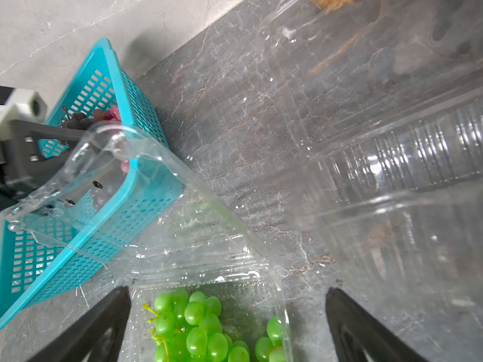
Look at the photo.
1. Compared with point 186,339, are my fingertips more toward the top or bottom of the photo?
top
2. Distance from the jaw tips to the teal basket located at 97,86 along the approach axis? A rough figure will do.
30 centimeters
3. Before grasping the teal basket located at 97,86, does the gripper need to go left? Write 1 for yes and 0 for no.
1
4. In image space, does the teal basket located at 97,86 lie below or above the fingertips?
above
